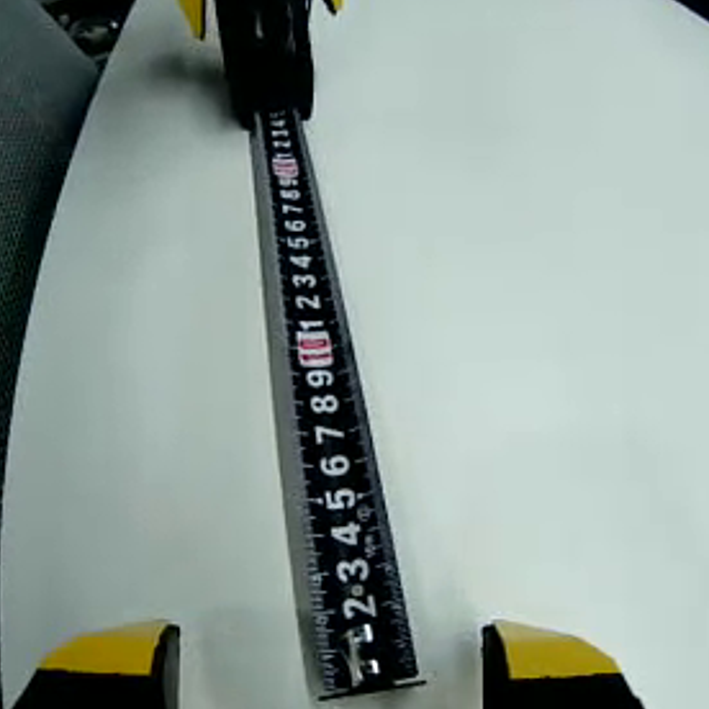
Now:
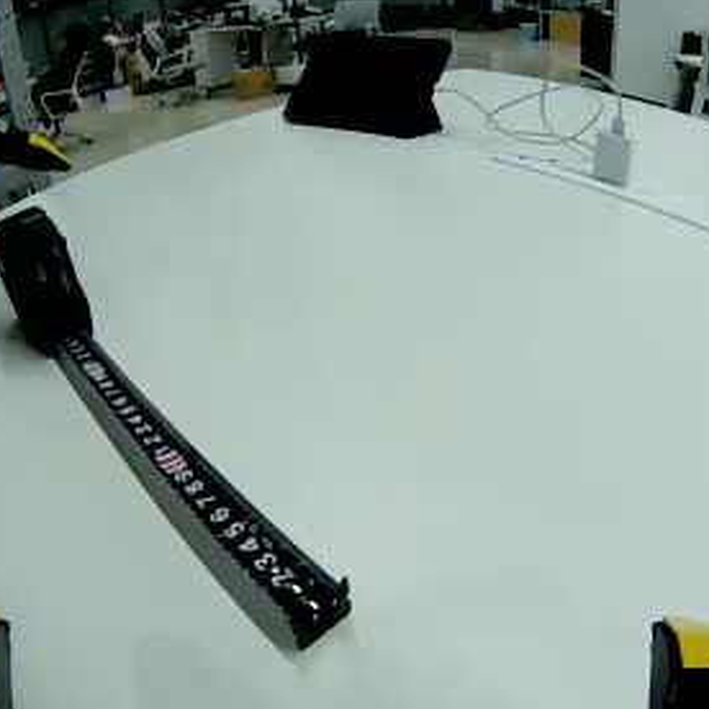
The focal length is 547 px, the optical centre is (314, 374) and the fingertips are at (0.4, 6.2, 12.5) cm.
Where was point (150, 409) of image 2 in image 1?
[325, 255]
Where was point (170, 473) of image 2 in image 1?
[305, 368]
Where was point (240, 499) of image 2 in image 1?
[370, 459]
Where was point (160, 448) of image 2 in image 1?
[311, 320]
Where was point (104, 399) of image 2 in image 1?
[276, 214]
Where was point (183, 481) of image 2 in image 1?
[315, 387]
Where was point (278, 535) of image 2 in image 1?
[387, 544]
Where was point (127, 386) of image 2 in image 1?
[314, 207]
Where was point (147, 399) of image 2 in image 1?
[328, 239]
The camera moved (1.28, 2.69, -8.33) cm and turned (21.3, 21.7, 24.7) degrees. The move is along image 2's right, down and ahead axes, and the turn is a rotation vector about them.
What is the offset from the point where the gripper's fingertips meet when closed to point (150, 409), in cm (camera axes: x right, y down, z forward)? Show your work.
Match in image 1: (325, 255)
Lens distortion: small
Without the rotation = (325, 255) rotated by (-21.3, -21.7, -24.7) degrees = (104, 510)
Parallax in y = 510 - 409 = 101 px
Pixels from centre = 510 - 374 = 136 px
Depth = (focal length * move down - pixels from centre * move ahead) / parallax = (547 * 2.69 - 136 * (-8.33)) / 101 = (1471.43 - (-1132.88)) / 101 = 2604.31 / 101 = 25.8 cm
Right of the camera ≈ -7.9 cm
Down from the camera ≈ 1.7 cm
Offset = (right, down, depth) - fingertips = (-7.9, 1.7, 25.8) - (0.4, 6.2, 12.5) = (-8.3, -4.5, 13.3) cm
Would the fingertips close on that exact spot? no
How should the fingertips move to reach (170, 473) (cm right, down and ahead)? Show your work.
Match in image 1: (305, 368)
Lens distortion: small
Without the rotation = (305, 368) rotated by (-21.3, -21.7, -24.7) degrees = (128, 640)
Parallax in y = 640 - 473 = 167 px
Pixels from centre = 640 - 374 = 266 px
Depth = (focal length * move down - pixels from centre * move ahead) / parallax = (547 * 2.69 - 266 * (-8.33)) / 167 = (1471.43 - (-2215.78)) / 167 = 3687.21 / 167 = 22.1 cm
Right of the camera ≈ -6.0 cm
Down from the camera ≈ 4.2 cm
Offset = (right, down, depth) - fingertips = (-6.0, 4.2, 22.1) - (0.4, 6.2, 12.5) = (-6.4, -2.0, 9.6) cm
Would the fingertips close on that exact spot? no
